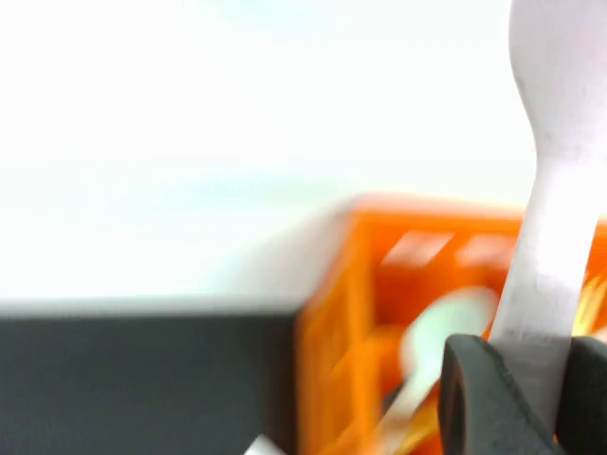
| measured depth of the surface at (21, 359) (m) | 0.384 |
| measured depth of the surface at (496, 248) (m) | 0.362 |
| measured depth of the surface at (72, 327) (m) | 0.402 |
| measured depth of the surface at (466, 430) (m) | 0.081 |
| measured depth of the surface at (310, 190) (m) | 0.341 |
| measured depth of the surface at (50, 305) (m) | 0.404 |
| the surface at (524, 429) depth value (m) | 0.079 |
